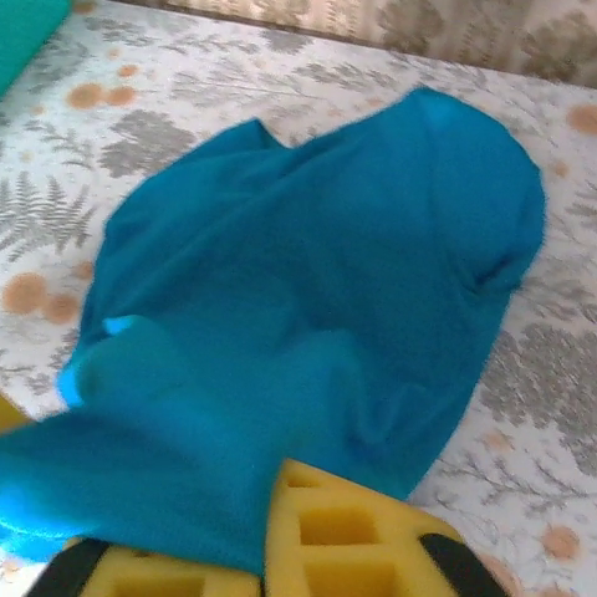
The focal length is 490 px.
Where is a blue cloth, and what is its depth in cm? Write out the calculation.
Location: (299, 304)
Edge pixels: (114, 215), (418, 481)
Span in the image = √((418 - 114)² + (481 - 215)²) = 404 px
Physical span ≈ 30.6 cm
Depth = focal length · physical span / span in the image = 490 · 30.6 / 404 = 37.1 cm
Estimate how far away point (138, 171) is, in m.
0.466
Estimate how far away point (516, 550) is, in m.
0.298
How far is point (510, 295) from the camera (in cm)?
35.0
